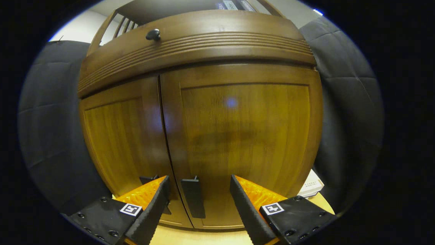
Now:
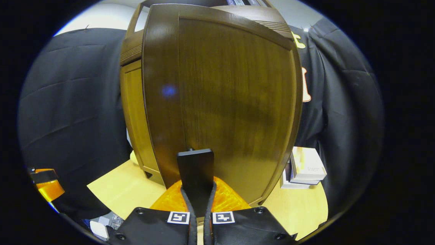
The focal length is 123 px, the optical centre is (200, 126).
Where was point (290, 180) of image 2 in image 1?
hidden
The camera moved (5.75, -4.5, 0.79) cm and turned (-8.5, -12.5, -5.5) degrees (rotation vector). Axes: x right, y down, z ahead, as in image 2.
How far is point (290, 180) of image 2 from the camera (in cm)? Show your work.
Match in image 1: hidden, so can't triangulate
Estimated depth ~ 16.4 cm
